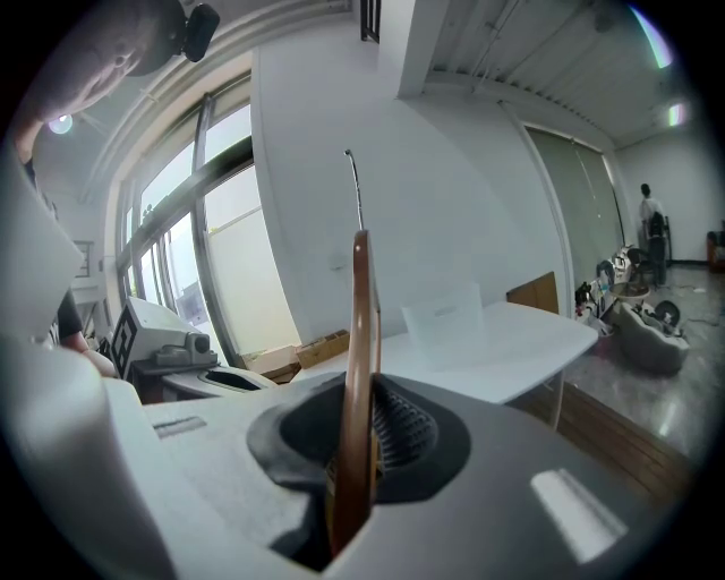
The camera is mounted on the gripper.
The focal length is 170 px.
When the surface at x=479, y=246 and the surface at x=411, y=424 are compared by camera distance, the farther is the surface at x=479, y=246.
As far as I can tell, the surface at x=513, y=211 is 39 inches from the camera.
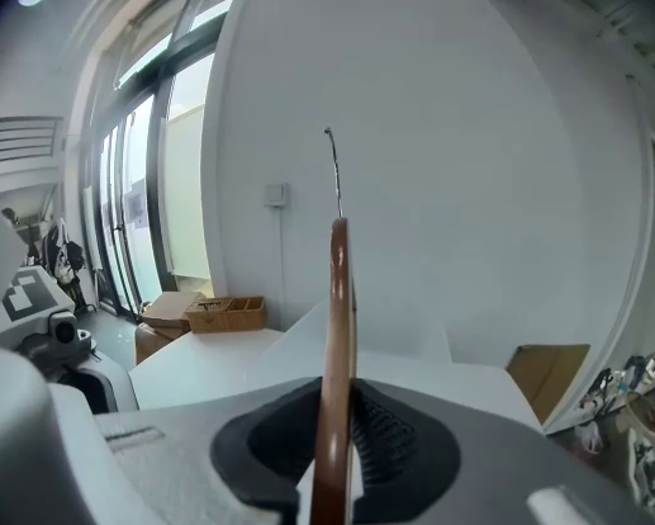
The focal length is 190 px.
When the surface at x=214, y=240 and the surface at x=179, y=254 are compared by camera distance, the farther is the surface at x=179, y=254.
As far as I can tell, the surface at x=222, y=325 is 27 inches from the camera.
